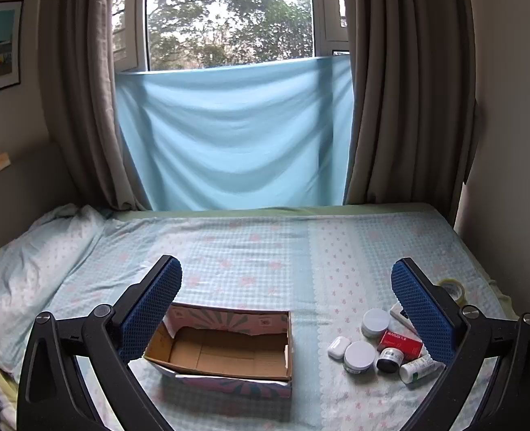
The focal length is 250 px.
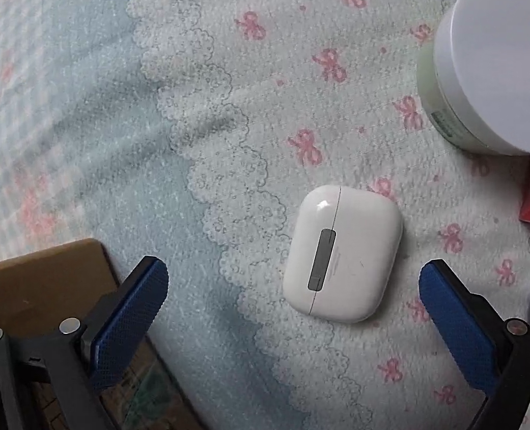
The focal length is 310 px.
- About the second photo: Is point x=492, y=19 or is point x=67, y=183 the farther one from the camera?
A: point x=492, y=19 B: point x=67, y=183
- B: point x=67, y=183
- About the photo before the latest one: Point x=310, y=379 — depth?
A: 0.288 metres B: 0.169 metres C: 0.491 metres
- C: 0.491 metres
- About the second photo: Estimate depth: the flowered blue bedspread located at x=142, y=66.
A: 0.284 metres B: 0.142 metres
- B: 0.142 metres
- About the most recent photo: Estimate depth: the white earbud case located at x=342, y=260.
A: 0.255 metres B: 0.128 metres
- B: 0.128 metres
